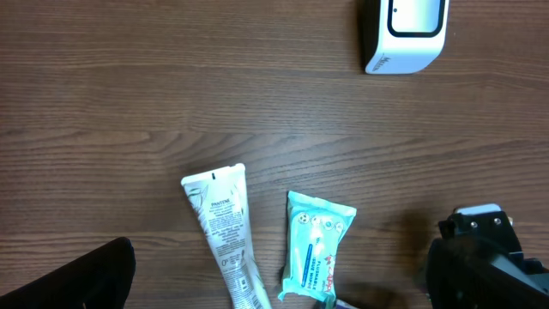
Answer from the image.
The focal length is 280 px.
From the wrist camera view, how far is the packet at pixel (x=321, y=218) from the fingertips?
23 centimeters
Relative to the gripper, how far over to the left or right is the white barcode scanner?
15 centimeters right
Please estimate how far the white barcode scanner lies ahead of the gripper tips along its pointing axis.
30 centimeters
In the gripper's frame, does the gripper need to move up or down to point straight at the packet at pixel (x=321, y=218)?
down
